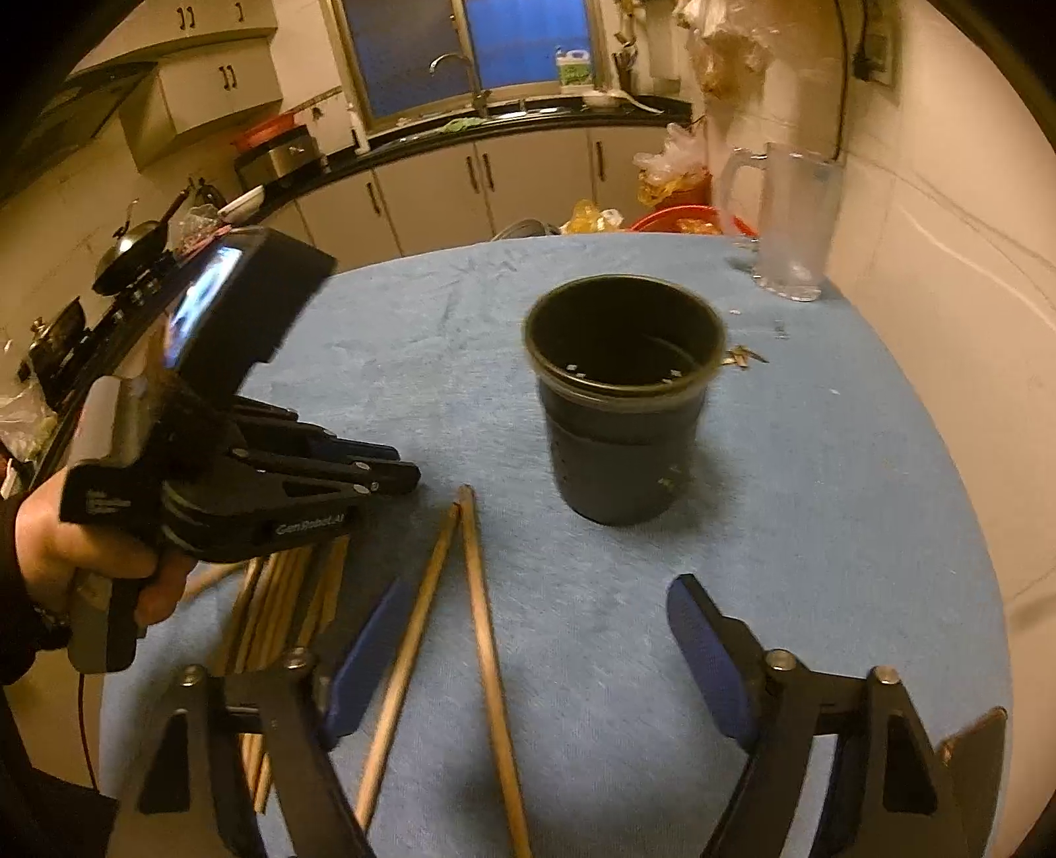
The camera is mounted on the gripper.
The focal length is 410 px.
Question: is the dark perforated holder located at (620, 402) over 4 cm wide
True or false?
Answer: True.

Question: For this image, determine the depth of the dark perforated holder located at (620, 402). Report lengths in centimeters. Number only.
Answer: 12.9

